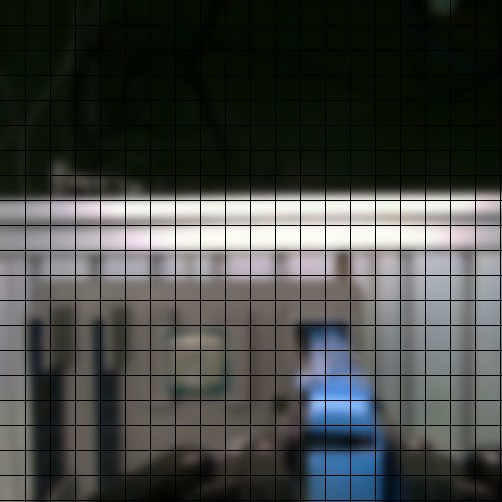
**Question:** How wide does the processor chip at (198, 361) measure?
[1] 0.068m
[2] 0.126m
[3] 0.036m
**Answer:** 3

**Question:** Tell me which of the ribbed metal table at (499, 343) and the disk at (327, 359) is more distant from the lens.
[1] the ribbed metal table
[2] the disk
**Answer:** 1

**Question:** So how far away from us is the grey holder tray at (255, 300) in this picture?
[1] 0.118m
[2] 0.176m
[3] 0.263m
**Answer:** 3

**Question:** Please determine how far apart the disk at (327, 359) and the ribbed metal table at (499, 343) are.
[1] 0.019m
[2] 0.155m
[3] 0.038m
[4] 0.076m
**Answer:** 2

